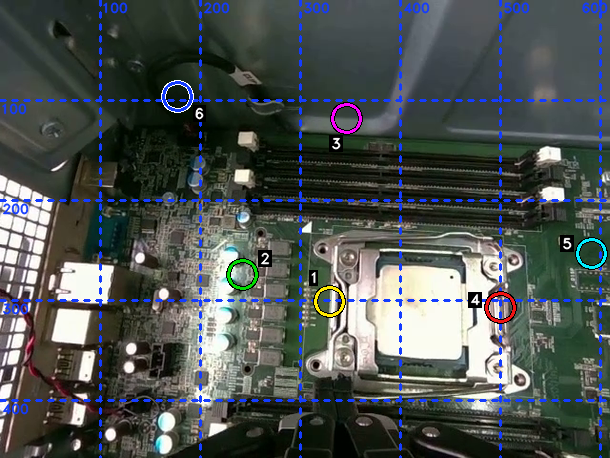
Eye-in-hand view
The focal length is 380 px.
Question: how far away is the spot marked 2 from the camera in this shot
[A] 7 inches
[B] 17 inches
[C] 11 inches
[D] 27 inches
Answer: A

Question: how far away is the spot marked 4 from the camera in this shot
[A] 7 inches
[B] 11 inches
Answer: A

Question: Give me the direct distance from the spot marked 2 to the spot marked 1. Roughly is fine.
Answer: 2 inches.

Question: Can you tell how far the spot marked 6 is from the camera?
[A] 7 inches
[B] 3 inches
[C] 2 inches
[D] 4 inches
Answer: A

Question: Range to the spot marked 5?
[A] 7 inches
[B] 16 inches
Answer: A

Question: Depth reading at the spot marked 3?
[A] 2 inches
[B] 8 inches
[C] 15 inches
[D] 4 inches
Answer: B

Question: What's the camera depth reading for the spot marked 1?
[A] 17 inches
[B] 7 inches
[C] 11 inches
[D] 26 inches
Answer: B

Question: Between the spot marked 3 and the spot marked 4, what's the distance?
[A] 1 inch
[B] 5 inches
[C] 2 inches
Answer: B

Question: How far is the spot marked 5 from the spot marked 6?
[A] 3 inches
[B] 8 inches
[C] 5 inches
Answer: B

